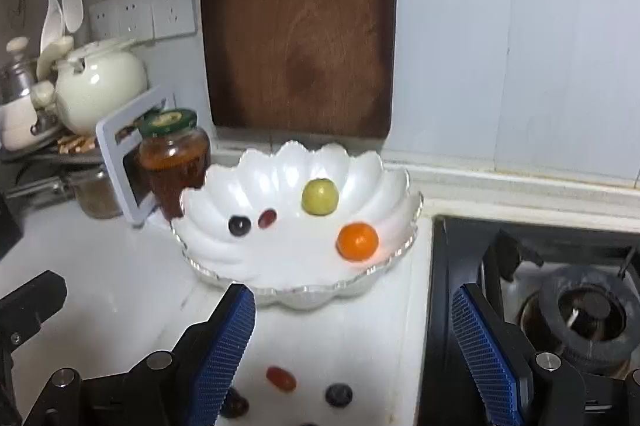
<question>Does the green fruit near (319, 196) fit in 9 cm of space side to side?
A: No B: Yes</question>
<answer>B: Yes</answer>
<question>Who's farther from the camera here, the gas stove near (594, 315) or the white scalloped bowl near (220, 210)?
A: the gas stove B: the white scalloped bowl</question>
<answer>B: the white scalloped bowl</answer>
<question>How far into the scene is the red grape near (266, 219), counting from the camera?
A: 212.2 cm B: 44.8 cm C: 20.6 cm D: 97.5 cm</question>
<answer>B: 44.8 cm</answer>
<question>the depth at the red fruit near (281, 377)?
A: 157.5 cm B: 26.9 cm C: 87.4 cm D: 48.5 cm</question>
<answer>B: 26.9 cm</answer>
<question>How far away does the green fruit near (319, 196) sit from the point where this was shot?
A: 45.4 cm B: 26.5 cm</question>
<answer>A: 45.4 cm</answer>
